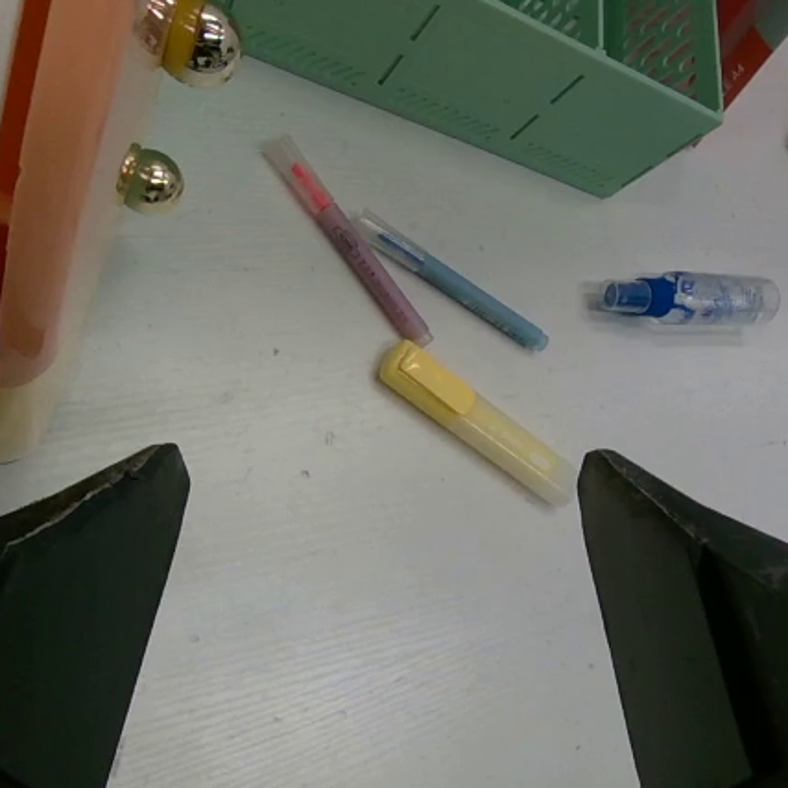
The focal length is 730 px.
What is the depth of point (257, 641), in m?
0.292
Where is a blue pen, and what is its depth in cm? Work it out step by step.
Location: (379, 235)
Edge pixels: (356, 218), (543, 348)
Span in pixels = √((543 − 356)² + (348 − 218)²) = 228 px
Actual span ≈ 11.9 cm
Depth = focal length × actual span ÷ span in pixels = 730 × 11.9 ÷ 228 = 38.1 cm
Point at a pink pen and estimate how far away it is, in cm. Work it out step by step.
Location: (281, 152)
Edge pixels: (272, 140), (425, 341)
Span in pixels = √((425 − 272)² + (341 − 140)²) = 253 px
Actual span ≈ 11.9 cm
Depth = focal length × actual span ÷ span in pixels = 730 × 11.9 ÷ 253 = 34.3 cm
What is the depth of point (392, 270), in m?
0.361
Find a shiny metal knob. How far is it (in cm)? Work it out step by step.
Location: (150, 185)
Edge pixels: (136, 208), (164, 154)
Span in pixels = √((164 − 136)² + (208 − 154)²) = 61 px
Actual span ≈ 2.1 cm
Depth = focal length × actual span ÷ span in pixels = 730 × 2.1 ÷ 61 = 25.1 cm
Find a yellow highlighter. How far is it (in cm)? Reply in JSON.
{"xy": [412, 373], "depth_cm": 33.5}
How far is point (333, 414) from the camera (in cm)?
33.0
